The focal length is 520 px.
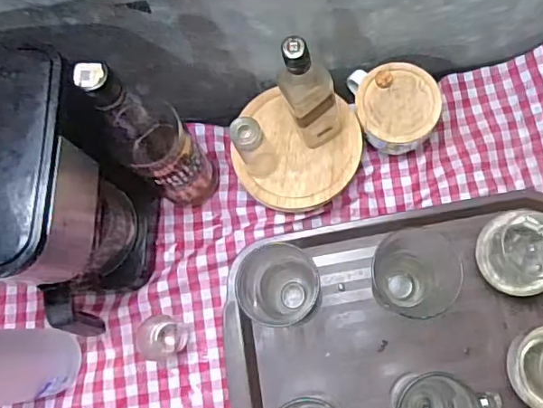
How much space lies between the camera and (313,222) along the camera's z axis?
639mm

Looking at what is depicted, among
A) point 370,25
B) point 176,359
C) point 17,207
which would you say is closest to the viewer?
point 17,207

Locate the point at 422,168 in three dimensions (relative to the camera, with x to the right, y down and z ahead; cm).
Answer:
(19.0, -4.4, 63.3)

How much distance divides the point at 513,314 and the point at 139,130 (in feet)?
1.485

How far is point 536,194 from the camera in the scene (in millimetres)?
607

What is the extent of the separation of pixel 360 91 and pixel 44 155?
336mm

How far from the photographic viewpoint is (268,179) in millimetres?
608

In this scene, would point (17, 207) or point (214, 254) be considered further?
point (214, 254)

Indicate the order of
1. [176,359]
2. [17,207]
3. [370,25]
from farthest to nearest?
1. [176,359]
2. [370,25]
3. [17,207]

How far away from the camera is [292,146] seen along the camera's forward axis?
614 millimetres

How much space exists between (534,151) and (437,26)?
0.646ft

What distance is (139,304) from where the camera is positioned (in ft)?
2.088

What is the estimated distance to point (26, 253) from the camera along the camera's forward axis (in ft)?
1.376

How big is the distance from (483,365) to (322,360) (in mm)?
184

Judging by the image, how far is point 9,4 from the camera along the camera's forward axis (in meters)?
0.465

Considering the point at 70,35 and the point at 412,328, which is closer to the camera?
the point at 70,35

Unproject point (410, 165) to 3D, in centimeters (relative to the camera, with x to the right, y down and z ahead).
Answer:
(17.6, -4.9, 63.7)

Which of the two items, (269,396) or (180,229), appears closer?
(269,396)

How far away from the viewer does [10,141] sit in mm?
429

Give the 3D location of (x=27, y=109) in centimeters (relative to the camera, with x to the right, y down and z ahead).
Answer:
(-19.2, -7.7, 43.7)

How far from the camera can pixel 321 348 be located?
607 millimetres

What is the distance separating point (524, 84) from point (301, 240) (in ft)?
1.136

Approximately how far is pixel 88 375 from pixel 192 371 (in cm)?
11.7
